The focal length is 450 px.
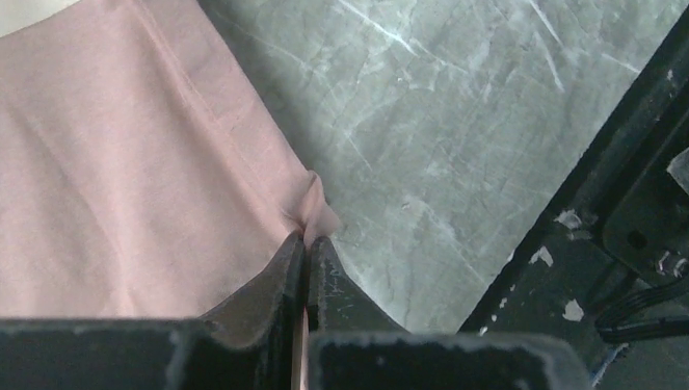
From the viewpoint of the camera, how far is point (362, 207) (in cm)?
15.8

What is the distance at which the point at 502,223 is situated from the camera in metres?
0.173

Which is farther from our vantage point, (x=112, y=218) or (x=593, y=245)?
(x=593, y=245)

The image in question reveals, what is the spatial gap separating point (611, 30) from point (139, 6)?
16.0cm

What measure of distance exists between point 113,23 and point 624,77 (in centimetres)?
17.7

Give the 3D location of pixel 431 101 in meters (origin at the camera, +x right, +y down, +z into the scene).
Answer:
(0.030, -0.032, 0.155)

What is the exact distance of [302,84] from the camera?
5.65 inches

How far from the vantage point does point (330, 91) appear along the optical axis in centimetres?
14.6

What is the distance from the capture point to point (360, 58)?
14.6 centimetres

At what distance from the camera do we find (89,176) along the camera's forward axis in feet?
0.438

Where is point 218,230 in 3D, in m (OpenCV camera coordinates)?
(-0.041, 0.011, 0.145)

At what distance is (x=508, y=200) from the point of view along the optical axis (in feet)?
0.562

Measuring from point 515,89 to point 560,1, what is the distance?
0.033 m

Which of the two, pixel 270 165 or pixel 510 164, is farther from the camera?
pixel 510 164

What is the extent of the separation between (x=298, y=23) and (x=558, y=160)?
0.109 metres

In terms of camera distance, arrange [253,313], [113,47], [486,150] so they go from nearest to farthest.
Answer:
1. [253,313]
2. [113,47]
3. [486,150]

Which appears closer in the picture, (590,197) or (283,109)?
(283,109)

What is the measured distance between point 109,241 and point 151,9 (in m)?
0.072

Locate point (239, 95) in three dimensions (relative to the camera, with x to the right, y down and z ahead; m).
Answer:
(-0.032, -0.031, 0.136)

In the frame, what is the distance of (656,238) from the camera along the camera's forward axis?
18.0cm

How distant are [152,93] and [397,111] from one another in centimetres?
7.8

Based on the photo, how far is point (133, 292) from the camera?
0.143m

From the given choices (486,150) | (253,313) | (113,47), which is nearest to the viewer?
(253,313)
